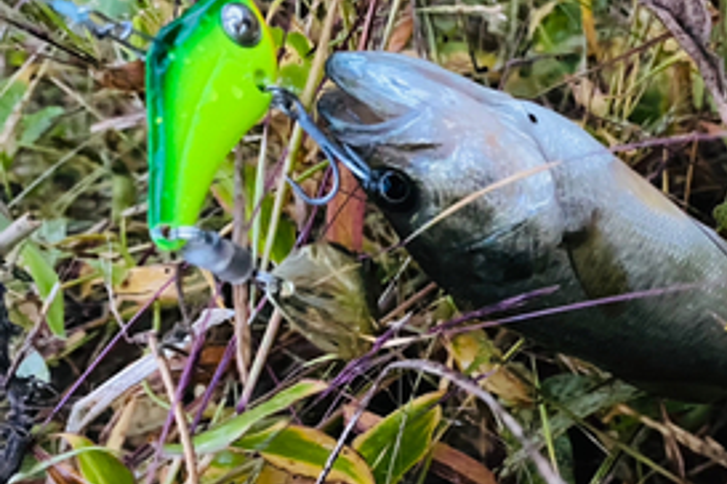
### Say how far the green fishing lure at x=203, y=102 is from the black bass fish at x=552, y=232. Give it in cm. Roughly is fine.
Around 9 cm.

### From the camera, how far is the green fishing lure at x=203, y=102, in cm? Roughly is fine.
Around 28 cm.

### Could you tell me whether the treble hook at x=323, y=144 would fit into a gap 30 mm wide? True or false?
True.

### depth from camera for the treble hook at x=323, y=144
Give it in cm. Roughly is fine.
Around 30 cm.

